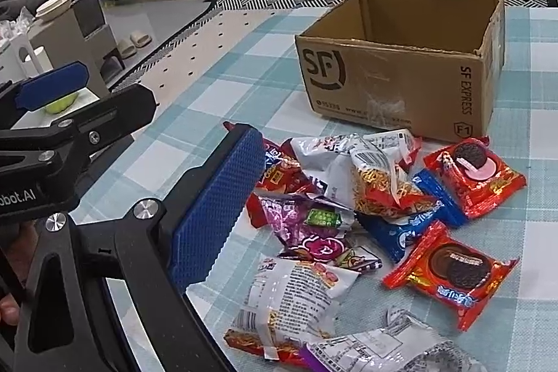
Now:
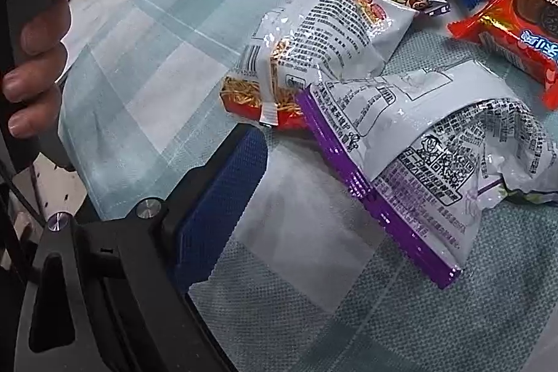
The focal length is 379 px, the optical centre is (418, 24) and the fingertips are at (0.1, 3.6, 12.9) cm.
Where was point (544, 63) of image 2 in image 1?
[455, 306]
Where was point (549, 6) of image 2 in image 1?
[454, 262]
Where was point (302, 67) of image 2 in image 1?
[295, 331]
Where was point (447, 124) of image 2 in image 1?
[405, 367]
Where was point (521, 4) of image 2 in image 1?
[434, 263]
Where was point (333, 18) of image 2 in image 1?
[304, 292]
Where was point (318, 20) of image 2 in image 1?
[294, 294]
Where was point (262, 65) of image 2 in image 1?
[260, 327]
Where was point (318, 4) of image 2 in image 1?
[290, 280]
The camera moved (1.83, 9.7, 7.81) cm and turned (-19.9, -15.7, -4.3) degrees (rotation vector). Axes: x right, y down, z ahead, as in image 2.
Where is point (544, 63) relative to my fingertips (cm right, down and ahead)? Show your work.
Same point in image 1: (455, 306)
Lens distortion: too large to triangulate
Depth by eye ≈ 16.1 cm
Right of the camera ≈ 5.6 cm
Down from the camera ≈ 1.8 cm
Offset = (right, down, depth) − fingertips = (5.6, 1.8, 16.1) − (0.1, 3.6, 12.9) = (5.5, -1.8, 3.2) cm
Is that point where the fingertips would close? no
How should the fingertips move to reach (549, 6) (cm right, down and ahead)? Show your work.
Same point in image 1: (454, 262)
Lens distortion: too large to triangulate
Depth by eye ≈ 18.1 cm
Right of the camera ≈ 6.5 cm
Down from the camera ≈ -0.9 cm
Offset = (right, down, depth) − fingertips = (6.5, -0.9, 18.1) − (0.1, 3.6, 12.9) = (6.4, -4.5, 5.2) cm
Is that point where the fingertips would close? no
